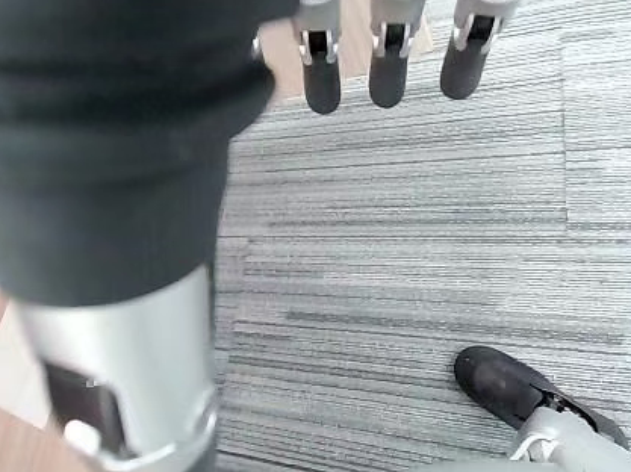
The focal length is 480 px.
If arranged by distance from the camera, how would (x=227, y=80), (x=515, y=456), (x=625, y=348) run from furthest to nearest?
(x=625, y=348), (x=515, y=456), (x=227, y=80)

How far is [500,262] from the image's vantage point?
54.2 cm

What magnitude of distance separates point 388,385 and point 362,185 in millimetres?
249

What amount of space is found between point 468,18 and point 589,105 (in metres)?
0.513

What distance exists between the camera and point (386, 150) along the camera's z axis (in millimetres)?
633

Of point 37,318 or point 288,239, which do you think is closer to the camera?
point 37,318

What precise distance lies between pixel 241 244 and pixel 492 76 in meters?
0.395

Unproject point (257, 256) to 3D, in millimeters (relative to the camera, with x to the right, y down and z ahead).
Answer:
(-77, 27, 640)

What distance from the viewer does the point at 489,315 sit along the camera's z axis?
1.734 ft

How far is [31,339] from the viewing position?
0.071 m

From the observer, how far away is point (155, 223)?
0.063 metres

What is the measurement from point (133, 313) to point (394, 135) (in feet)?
1.973

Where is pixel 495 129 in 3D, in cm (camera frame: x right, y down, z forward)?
(22.0, -13.1, 59.5)

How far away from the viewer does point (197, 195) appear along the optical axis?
0.216ft

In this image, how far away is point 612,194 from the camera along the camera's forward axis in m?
0.529

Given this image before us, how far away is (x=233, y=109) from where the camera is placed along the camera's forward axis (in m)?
0.062

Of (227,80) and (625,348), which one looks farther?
(625,348)

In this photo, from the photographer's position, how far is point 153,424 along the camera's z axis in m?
0.080

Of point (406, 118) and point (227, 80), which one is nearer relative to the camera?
point (227, 80)

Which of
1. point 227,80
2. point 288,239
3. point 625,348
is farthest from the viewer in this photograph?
point 288,239

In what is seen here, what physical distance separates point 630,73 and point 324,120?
14.53 inches

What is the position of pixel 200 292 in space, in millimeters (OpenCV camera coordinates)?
(-19, 9, 77)
